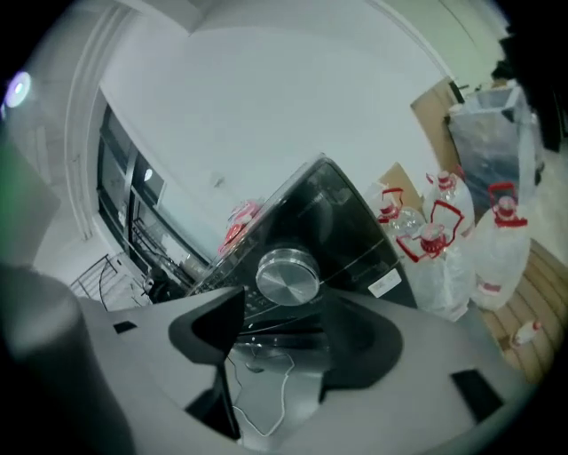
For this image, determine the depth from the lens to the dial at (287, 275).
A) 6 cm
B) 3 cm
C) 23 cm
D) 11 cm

D

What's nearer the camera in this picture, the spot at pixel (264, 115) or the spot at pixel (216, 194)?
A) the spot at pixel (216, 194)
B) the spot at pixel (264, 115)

B

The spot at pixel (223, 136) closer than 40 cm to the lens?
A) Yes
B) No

B

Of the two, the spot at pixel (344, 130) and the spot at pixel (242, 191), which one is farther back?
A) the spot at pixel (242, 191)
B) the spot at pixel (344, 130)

A

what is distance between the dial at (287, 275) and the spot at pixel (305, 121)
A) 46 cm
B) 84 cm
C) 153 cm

B

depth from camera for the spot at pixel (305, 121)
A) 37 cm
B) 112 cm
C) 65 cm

C

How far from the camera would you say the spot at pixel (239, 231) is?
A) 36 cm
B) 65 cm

A

